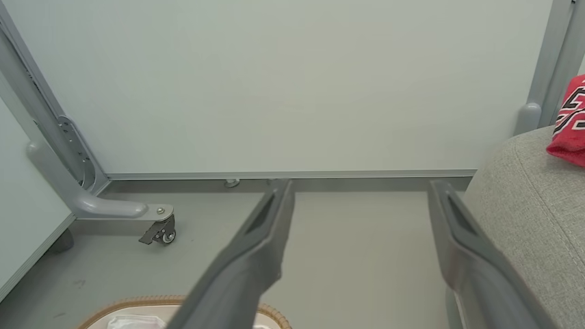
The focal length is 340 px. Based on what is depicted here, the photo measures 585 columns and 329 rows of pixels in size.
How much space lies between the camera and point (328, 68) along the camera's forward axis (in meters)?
0.61

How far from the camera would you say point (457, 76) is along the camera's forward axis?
0.57 metres

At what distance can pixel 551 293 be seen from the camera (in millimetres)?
225

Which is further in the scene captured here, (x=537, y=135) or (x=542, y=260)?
(x=537, y=135)

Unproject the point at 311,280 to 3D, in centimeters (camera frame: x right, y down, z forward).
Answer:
(3.7, 21.7, 62.6)

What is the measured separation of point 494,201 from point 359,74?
1.182 feet

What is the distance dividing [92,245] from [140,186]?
199 millimetres

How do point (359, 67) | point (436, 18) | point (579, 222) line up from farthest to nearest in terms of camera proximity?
point (359, 67), point (436, 18), point (579, 222)

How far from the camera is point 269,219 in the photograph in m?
0.09

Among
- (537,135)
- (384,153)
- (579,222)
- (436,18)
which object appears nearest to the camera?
(579,222)

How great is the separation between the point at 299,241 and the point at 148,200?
43.3 centimetres

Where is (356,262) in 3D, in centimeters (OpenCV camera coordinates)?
(12.5, 19.0, 63.7)

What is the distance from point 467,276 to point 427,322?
0.53 meters

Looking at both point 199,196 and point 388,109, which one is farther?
point 199,196

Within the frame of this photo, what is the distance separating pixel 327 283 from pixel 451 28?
1.639 ft

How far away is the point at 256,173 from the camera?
79.9cm

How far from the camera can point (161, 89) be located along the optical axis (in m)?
0.71

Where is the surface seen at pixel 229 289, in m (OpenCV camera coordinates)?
(-0.013, 0.027, 0.074)

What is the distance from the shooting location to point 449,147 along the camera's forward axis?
65.7 cm

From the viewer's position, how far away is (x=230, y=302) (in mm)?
72

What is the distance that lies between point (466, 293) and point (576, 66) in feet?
2.18

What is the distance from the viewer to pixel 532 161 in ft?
1.00

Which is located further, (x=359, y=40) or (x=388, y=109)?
(x=388, y=109)
